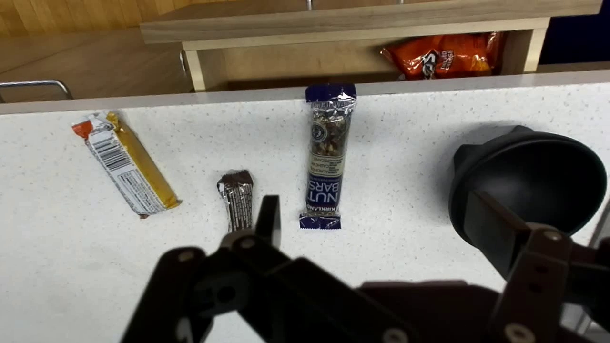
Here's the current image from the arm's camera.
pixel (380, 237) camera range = 40.7 cm
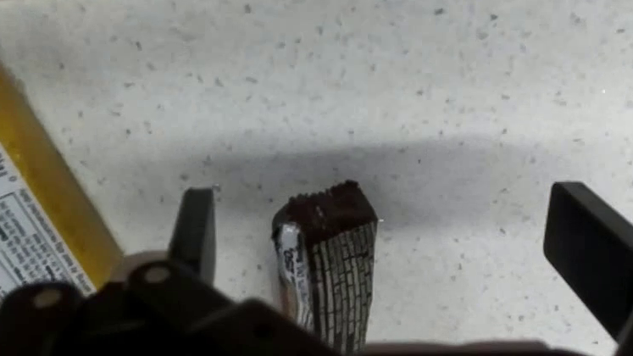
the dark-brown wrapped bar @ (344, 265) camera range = 20.7 cm
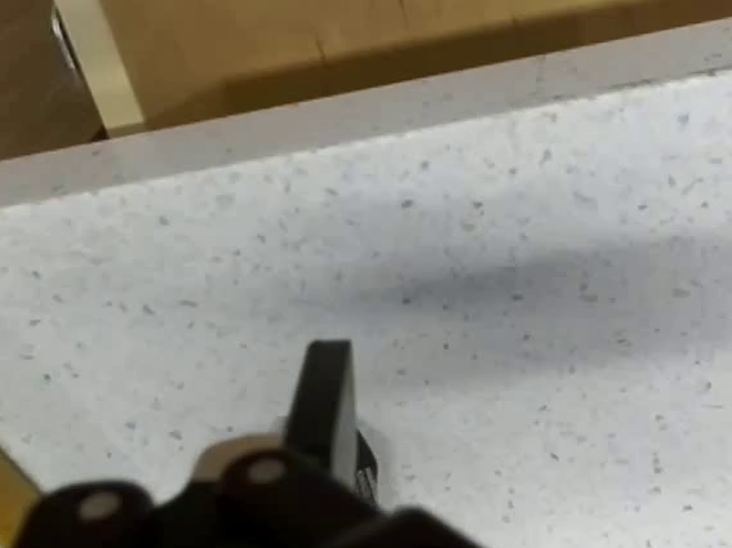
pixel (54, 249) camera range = 23.6 cm
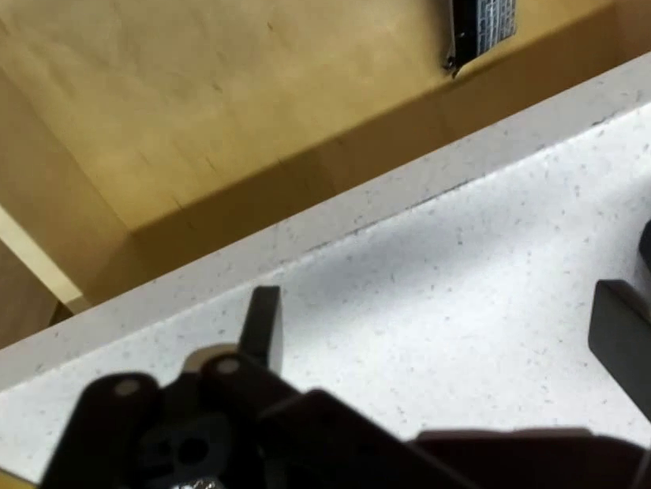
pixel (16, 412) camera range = 26.5 cm
